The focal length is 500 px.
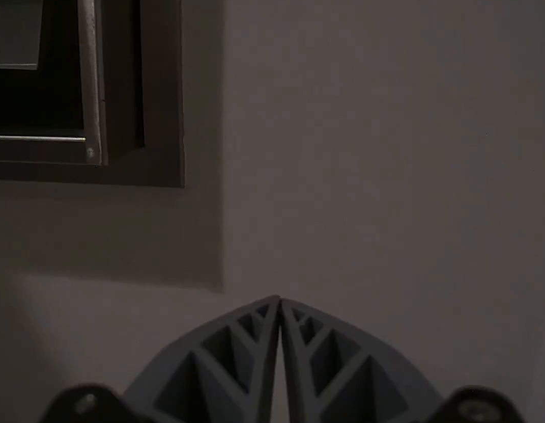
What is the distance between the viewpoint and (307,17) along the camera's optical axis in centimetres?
27.8

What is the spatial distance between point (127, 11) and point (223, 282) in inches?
7.11

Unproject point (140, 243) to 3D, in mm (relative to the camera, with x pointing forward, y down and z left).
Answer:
(331, 22, 89)

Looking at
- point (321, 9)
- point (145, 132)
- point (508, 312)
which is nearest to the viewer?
point (321, 9)

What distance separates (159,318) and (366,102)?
0.203 meters

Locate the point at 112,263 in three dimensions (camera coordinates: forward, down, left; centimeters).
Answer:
(33.8, 3.6, 10.9)

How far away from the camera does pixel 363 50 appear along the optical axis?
11.08 inches

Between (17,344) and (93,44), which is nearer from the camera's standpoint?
(93,44)

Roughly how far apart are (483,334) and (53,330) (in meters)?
0.305

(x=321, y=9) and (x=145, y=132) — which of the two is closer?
(x=321, y=9)

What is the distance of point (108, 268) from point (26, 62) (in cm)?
14.5

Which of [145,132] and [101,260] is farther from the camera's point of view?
[101,260]

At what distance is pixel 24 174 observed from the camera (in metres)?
0.285

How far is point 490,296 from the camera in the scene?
323mm

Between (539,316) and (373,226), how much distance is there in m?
0.132

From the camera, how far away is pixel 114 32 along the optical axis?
25.3 cm

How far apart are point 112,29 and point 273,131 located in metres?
0.109

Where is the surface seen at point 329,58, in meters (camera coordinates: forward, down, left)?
(0.284, -0.089, -0.033)

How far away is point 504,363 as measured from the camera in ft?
1.105

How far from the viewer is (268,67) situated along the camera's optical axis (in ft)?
0.947

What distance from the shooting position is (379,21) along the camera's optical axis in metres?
0.276

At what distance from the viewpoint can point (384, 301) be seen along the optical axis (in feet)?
1.085

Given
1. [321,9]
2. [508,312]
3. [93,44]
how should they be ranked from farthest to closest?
[508,312] → [321,9] → [93,44]
